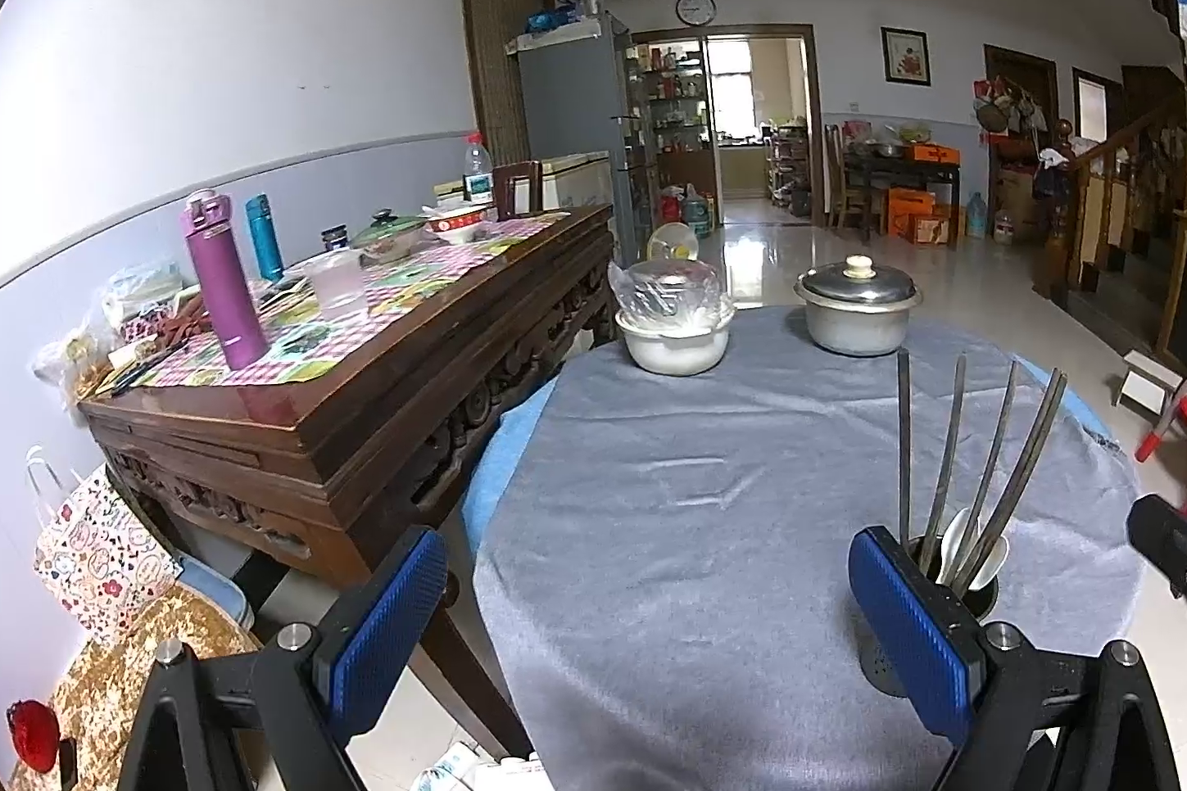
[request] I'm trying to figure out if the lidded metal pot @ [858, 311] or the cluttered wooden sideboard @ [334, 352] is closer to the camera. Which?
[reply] It looks like the cluttered wooden sideboard is nearer.
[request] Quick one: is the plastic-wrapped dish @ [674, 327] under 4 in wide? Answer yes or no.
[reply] No
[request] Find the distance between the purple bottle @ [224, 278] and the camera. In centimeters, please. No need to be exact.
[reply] Estimated at 42 cm.
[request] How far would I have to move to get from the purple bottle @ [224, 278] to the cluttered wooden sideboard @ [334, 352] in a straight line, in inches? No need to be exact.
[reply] Close to 7 in.
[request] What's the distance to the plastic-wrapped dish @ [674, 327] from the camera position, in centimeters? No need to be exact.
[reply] It's roughly 71 cm from the lens.
